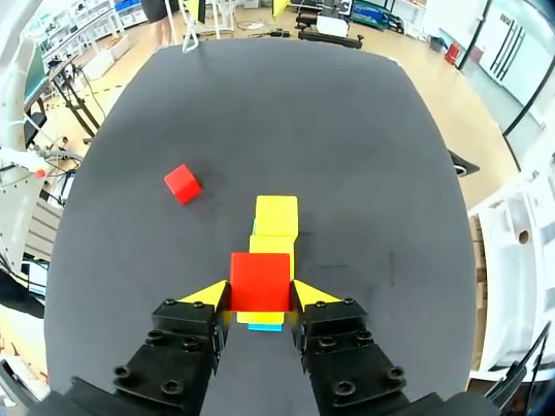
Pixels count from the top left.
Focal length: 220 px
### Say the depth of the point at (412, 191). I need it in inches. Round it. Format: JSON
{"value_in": 10}

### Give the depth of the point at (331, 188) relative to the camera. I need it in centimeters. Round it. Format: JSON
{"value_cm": 26}

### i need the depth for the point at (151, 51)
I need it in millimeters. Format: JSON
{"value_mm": 1853}

